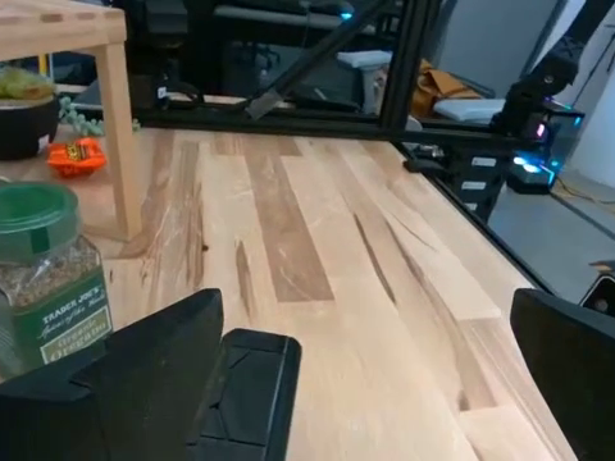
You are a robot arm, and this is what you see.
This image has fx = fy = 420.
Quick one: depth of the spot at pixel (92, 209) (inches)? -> 14.5 in.
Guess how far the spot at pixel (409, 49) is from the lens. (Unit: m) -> 0.570 m.
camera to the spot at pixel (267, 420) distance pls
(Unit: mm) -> 128 mm.
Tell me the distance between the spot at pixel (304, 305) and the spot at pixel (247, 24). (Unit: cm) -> 81.3 cm.
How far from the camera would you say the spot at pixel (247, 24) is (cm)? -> 91.9 cm.
